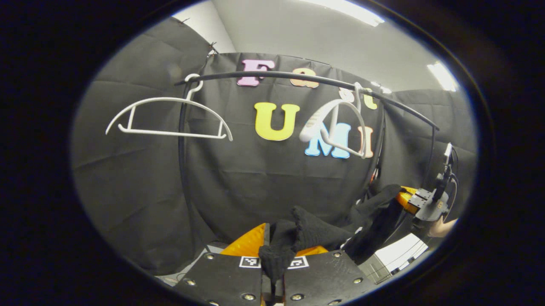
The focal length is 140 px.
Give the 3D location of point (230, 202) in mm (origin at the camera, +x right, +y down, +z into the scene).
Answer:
(-343, 454, 1012)

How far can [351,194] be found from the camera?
42.56 inches

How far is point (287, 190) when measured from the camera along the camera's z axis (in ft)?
3.367

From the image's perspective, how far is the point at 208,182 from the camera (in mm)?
984

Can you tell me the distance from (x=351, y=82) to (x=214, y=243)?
91.57 inches

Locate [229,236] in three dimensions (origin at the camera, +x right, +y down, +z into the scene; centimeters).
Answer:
(-42.5, 93.0, 107.0)

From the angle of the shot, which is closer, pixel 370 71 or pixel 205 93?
pixel 205 93

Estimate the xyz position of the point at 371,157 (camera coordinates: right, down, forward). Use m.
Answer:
(0.968, 0.041, 1.081)

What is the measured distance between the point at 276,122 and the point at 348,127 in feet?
2.075

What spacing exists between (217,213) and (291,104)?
47.73 inches

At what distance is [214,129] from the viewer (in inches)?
36.63

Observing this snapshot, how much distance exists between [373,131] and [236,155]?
4.274 ft

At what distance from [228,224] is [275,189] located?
599mm

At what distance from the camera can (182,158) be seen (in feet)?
1.163

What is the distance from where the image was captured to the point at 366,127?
1057 millimetres

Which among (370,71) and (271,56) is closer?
(271,56)

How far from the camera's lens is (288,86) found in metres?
0.968

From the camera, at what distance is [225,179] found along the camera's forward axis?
99.1cm

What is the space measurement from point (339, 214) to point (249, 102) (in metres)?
1.407

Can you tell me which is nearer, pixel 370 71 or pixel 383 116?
pixel 383 116

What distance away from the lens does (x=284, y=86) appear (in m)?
0.969
